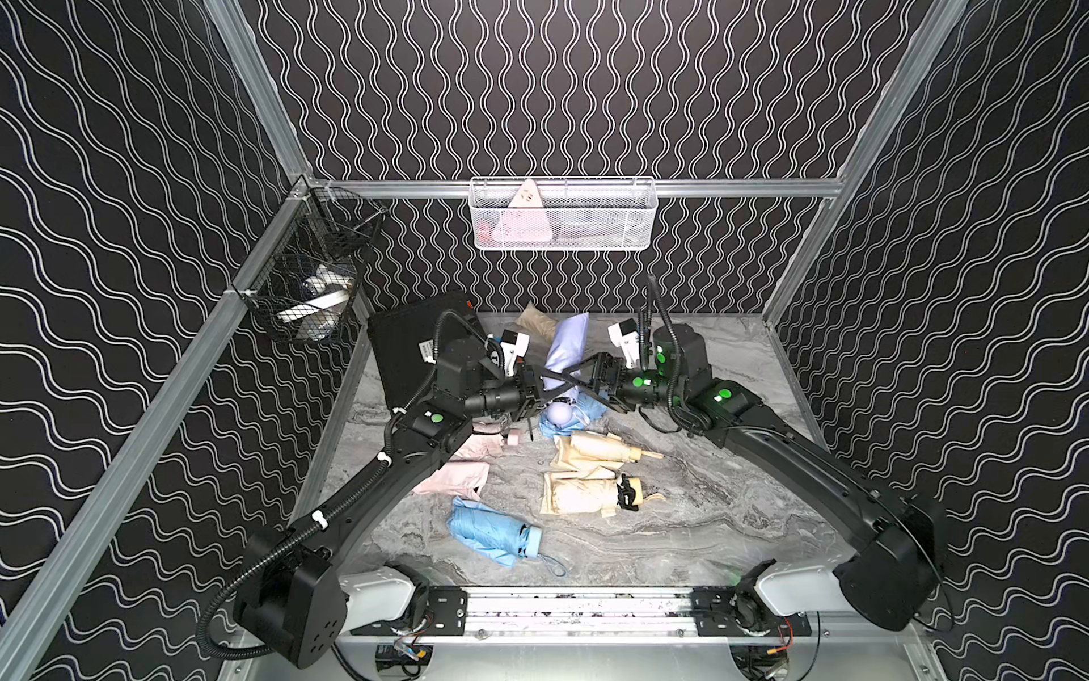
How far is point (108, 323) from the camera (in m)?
1.101
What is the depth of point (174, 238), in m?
0.613
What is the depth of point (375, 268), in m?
1.157
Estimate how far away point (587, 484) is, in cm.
87.0
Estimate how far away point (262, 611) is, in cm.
42.4
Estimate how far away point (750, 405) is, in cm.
55.5
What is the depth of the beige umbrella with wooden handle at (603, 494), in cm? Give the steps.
Actual size ≈ 9.3 cm
Opposite edges: (603, 471), (603, 517)
Size in the image = 517 − 471 = 46 px
Focal length ≈ 420 px
Depth = focal length × actual size / size in the image = 420 × 9.3 / 46 = 84.9 cm
